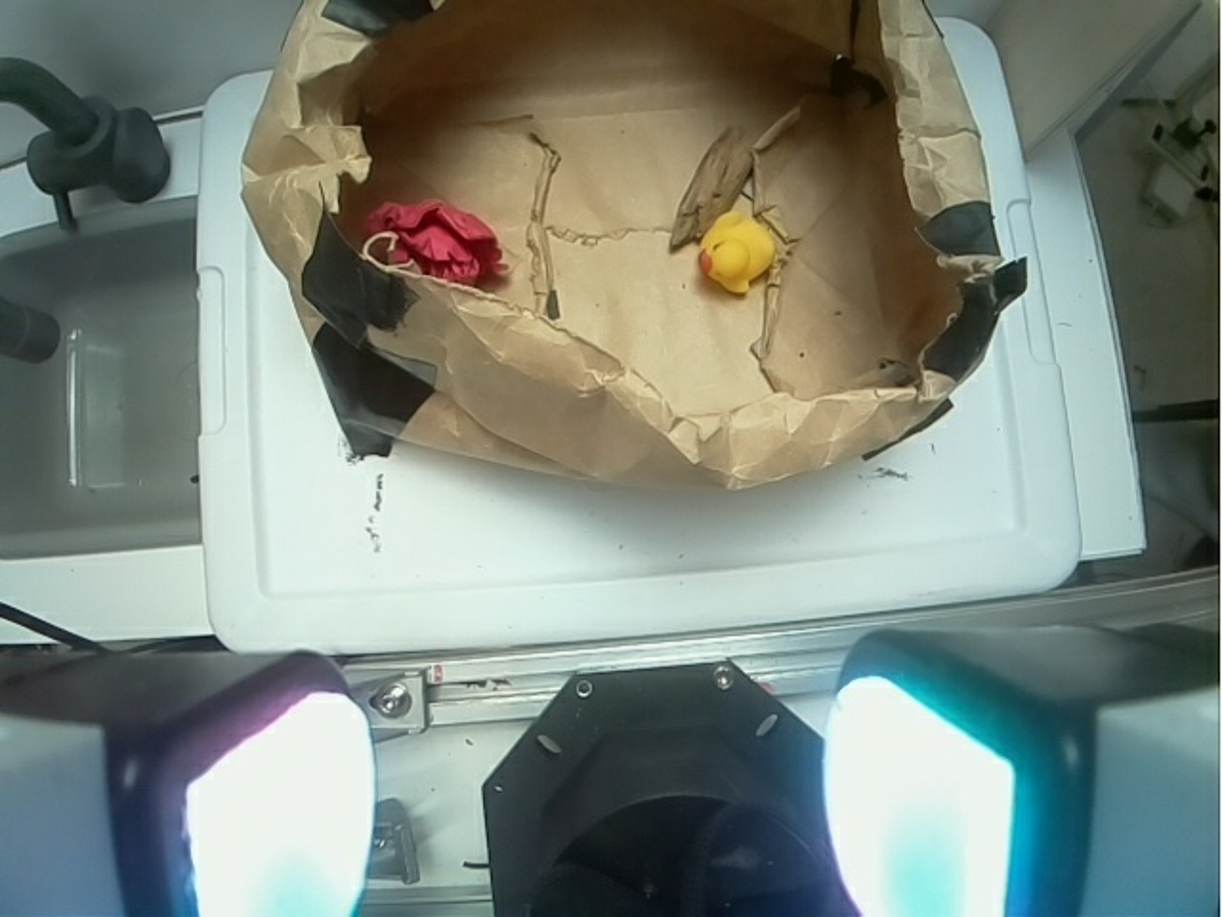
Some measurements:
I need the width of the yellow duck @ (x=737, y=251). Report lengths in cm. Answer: 3.3 cm.
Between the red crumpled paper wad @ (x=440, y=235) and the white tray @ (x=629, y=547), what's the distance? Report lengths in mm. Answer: 158 mm.
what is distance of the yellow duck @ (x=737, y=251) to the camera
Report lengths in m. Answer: 0.275 m.
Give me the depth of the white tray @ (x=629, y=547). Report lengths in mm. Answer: 287 mm.
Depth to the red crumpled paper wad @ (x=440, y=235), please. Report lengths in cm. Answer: 26.0 cm.
